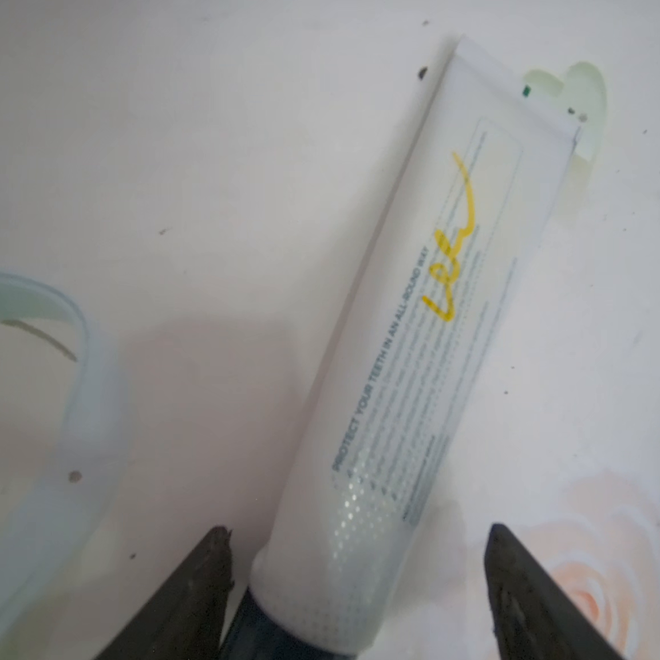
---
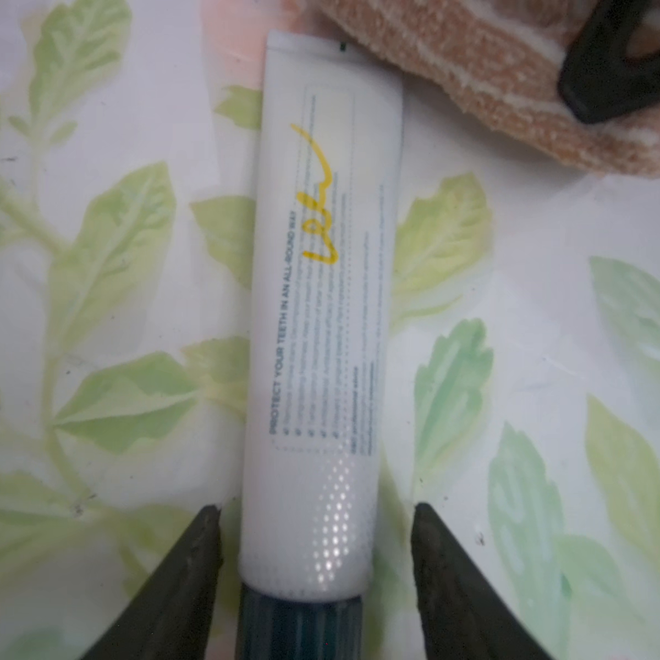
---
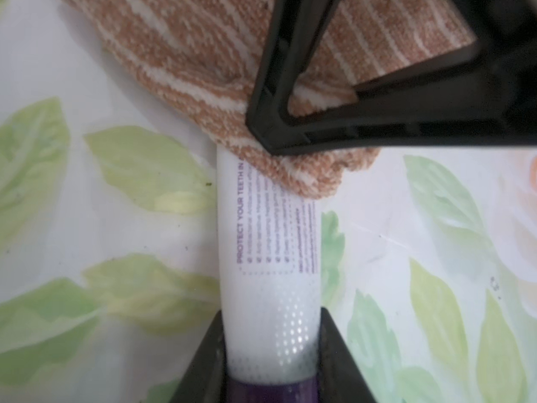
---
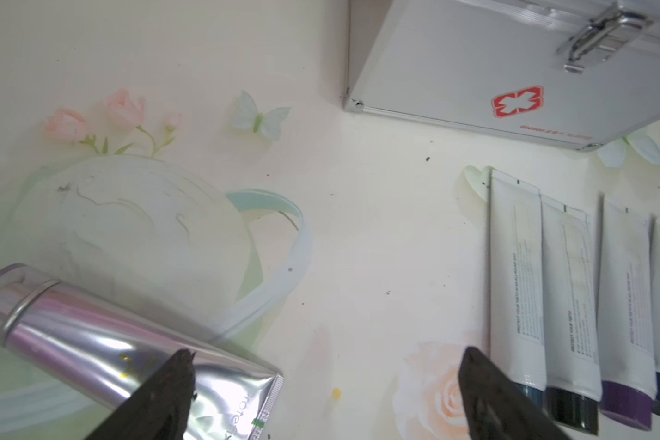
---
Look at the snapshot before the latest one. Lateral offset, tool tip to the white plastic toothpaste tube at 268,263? 0.3 cm to the left.
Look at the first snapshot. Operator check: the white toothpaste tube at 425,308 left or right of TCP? Right, that's it.
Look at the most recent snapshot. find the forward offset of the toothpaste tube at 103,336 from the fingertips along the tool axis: 5.1 cm forward.
